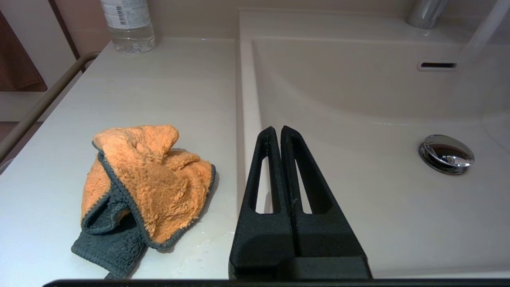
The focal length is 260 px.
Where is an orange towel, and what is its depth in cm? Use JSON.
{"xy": [147, 179], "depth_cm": 17.5}
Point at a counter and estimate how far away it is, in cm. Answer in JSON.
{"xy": [167, 79], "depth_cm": 38.0}
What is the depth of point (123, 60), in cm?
41.5
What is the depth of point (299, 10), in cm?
42.4
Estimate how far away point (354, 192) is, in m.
0.268
